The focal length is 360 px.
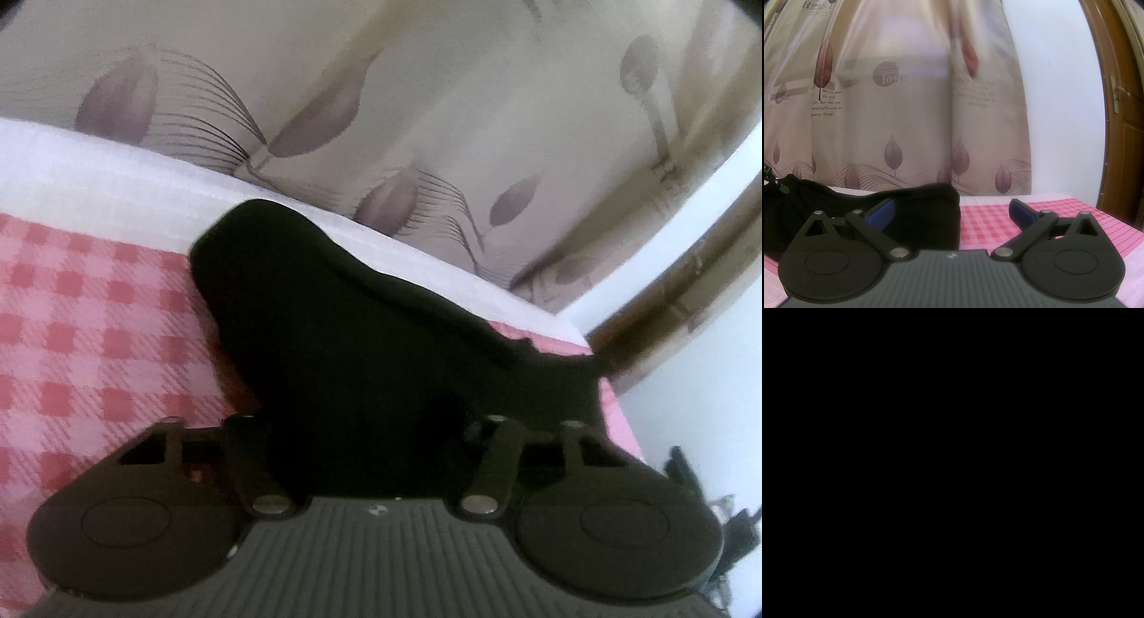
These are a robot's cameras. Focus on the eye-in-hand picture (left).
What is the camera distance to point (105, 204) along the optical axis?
5.39 inches

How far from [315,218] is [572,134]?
0.909 feet

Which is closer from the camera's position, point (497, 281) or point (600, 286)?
point (497, 281)

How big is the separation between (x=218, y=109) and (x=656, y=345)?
5.091ft

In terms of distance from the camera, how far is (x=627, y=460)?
67 millimetres

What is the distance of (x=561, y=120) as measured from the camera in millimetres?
273

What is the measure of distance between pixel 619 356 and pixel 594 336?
385 millimetres

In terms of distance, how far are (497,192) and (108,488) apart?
0.382m

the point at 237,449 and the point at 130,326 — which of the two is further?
the point at 130,326

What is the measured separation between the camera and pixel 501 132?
0.273 m

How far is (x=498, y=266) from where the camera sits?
0.458m

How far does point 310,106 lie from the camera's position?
19.3cm

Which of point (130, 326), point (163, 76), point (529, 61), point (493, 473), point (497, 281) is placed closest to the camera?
point (493, 473)

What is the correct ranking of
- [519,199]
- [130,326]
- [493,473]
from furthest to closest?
[519,199] → [130,326] → [493,473]

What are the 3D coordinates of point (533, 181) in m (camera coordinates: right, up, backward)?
(0.172, 0.148, -0.341)

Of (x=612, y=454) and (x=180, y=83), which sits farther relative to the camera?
(x=180, y=83)

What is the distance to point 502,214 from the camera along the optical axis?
1.224 ft

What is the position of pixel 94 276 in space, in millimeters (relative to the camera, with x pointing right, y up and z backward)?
(-120, 17, -116)

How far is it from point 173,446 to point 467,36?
26.2 cm

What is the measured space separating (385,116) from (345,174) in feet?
0.185

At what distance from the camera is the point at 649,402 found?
1.321m

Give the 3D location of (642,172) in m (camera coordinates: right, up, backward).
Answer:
(0.380, 0.205, -0.364)

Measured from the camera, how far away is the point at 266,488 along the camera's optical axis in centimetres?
6.4
